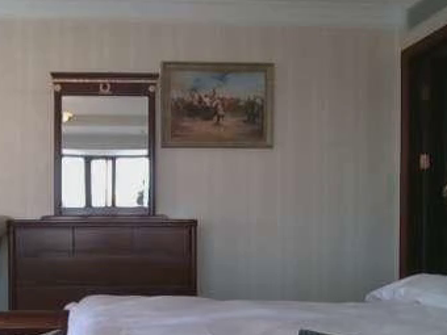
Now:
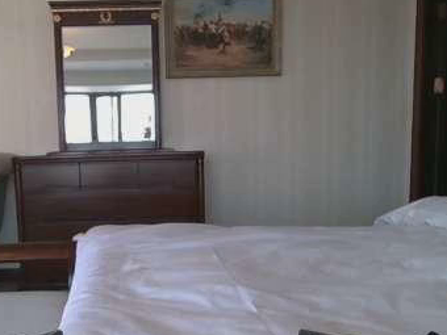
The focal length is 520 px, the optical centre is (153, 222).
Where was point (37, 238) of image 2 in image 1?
[28, 304]
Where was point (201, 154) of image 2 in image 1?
[194, 222]
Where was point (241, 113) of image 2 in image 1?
[233, 183]
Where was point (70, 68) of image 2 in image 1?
[67, 133]
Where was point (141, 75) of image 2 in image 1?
[136, 141]
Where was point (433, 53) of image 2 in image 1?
[418, 131]
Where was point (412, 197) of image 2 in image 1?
[402, 273]
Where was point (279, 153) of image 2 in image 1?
[270, 222]
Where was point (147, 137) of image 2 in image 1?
[140, 202]
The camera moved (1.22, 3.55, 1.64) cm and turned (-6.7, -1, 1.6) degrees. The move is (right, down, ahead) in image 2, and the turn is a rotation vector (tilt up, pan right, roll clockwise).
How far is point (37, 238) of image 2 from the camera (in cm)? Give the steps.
In image 1: (28, 304)
Lens distortion: small
Without the rotation = (28, 304) rotated by (6.7, 1, -1.6) degrees = (40, 246)
Disparity in y = 246 - 238 = 8 px, too small to triangulate
Depth by eye ≈ 318.0 cm
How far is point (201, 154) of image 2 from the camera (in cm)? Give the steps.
In image 1: (194, 222)
Lens distortion: small
Without the rotation = (194, 222) rotated by (6.7, 1, -1.6) degrees = (203, 160)
Disparity in y = 160 - 154 = 6 px, too small to triangulate
Depth by eye ≈ 318.9 cm
